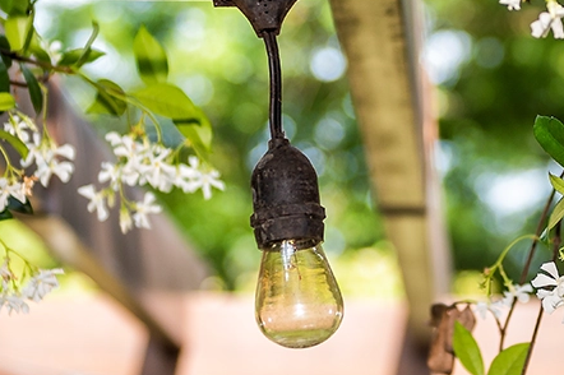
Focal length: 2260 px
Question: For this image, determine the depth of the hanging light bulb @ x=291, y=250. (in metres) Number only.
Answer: 1.25

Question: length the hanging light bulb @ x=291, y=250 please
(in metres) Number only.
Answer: 0.12

